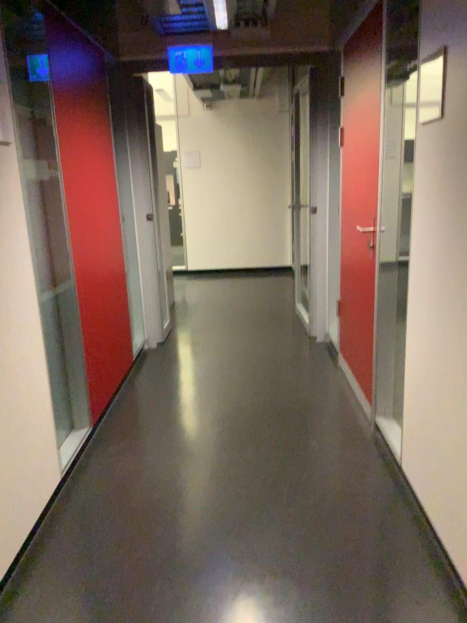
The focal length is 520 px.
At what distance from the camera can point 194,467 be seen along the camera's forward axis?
2465 mm

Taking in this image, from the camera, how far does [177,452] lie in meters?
2.60

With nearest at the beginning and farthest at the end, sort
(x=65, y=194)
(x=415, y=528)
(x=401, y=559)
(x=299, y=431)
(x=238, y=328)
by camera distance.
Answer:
1. (x=401, y=559)
2. (x=415, y=528)
3. (x=65, y=194)
4. (x=299, y=431)
5. (x=238, y=328)

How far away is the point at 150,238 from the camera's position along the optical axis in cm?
443

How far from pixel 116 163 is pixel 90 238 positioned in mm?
1181

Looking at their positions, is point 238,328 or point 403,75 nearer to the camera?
point 403,75

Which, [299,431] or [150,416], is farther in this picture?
[150,416]

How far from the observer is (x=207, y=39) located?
3686mm

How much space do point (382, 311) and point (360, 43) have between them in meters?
1.37

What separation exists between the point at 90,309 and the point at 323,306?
186cm

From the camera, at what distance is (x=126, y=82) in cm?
382

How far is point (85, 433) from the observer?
2729 mm

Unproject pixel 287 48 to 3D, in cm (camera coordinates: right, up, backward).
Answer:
(39, 182, -369)

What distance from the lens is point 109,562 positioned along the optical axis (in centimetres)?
187

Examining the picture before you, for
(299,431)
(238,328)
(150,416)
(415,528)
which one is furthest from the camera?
(238,328)

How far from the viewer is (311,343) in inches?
166

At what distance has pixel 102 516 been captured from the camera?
2137 mm

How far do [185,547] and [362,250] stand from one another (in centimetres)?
185

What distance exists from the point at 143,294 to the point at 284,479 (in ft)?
7.63

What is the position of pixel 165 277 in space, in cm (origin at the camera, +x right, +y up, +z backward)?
(-64, 26, -496)

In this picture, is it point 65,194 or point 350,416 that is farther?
point 350,416

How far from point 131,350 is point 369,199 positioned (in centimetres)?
212

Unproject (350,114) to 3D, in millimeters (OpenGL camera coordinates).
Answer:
(663, 1070, -2912)
